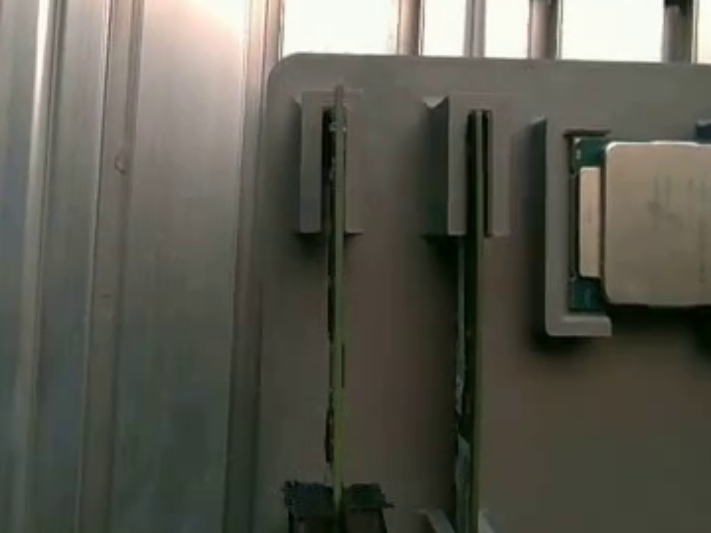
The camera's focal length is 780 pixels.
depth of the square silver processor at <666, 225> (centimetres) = 20.6
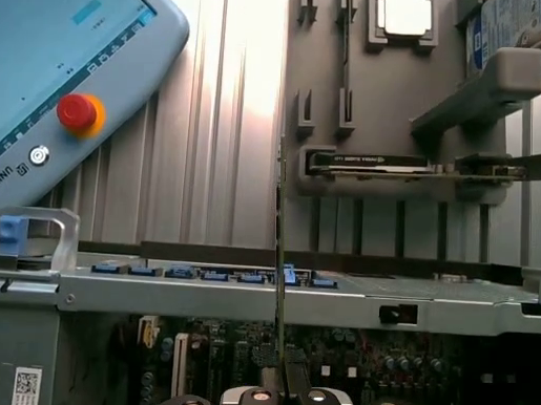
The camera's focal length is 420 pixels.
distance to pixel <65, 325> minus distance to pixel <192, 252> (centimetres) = -14.6
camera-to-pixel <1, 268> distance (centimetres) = 21.0
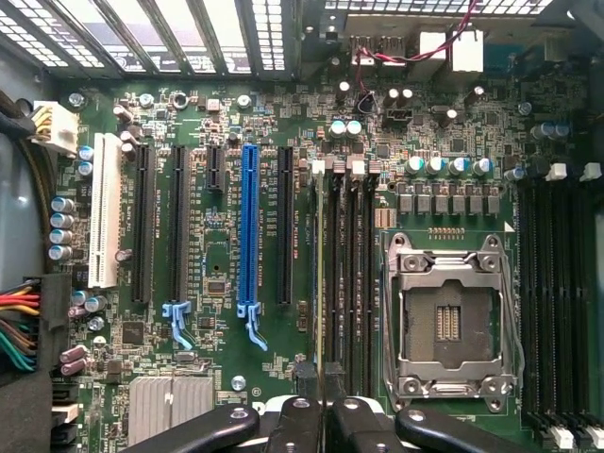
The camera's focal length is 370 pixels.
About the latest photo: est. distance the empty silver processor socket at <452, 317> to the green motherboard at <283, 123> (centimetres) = 15.2
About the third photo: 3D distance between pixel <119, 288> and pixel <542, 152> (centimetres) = 26.7
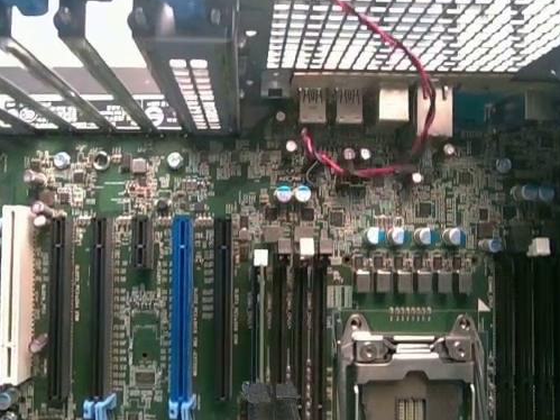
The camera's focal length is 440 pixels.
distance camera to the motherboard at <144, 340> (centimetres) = 21.8
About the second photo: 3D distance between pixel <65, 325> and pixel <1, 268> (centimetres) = 4.5
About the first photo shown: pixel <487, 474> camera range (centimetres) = 22.0
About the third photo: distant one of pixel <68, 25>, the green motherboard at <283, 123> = green motherboard at <283, 123>
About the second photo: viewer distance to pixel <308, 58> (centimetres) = 39.2
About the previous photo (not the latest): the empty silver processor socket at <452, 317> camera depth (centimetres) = 21.6
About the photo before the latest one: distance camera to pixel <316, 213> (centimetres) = 21.6
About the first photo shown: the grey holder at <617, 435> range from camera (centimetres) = 22.3
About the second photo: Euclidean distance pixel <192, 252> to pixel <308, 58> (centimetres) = 21.0
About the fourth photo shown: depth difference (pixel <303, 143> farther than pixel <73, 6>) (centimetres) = 11.2
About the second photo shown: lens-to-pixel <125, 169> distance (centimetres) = 37.9
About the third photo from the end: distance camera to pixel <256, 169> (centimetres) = 38.4
